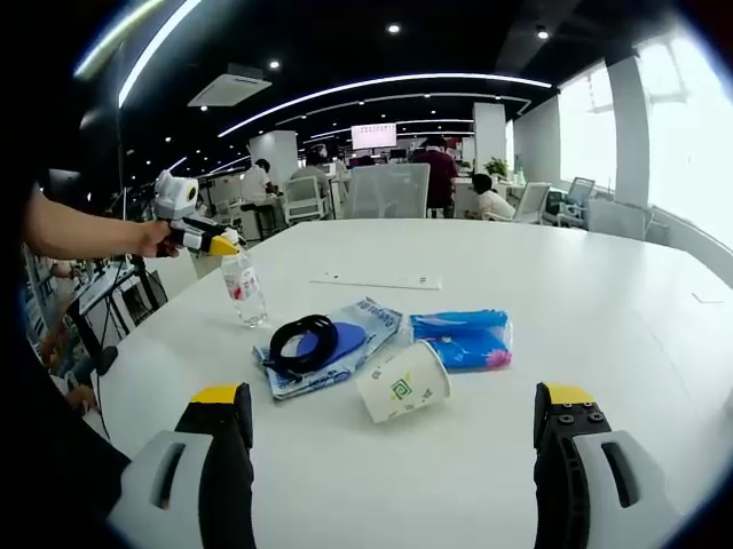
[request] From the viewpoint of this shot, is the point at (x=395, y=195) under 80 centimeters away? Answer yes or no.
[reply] No
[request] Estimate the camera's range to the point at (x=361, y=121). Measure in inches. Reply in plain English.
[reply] The point at (x=361, y=121) lies at roughly 212.3 inches from the camera.
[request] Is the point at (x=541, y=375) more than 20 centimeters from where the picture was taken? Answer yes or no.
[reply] Yes
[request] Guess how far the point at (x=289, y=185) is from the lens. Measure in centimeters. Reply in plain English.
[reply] In camera coordinates, the point at (x=289, y=185) has a depth of 314.7 centimeters.
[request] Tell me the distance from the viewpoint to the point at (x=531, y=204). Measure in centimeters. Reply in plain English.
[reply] The estimated depth of the point at (x=531, y=204) from the camera is 181.1 centimeters.
